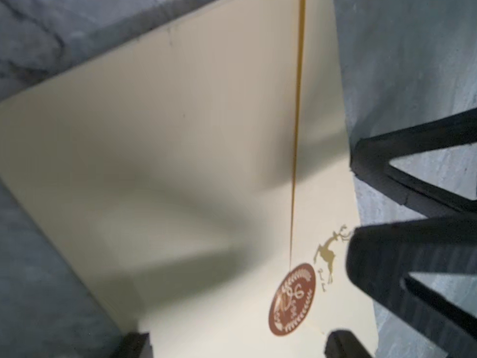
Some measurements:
What move in the gripper's own frame would carry the fingertips to the envelope, in millimetres?
Looks like 19 mm left, 46 mm up and 19 mm forward.
is the maroon seal more right than the gripper fingers
yes
For this image, determine the depth of the maroon seal. [millimetres]
Its depth is about 143 mm.
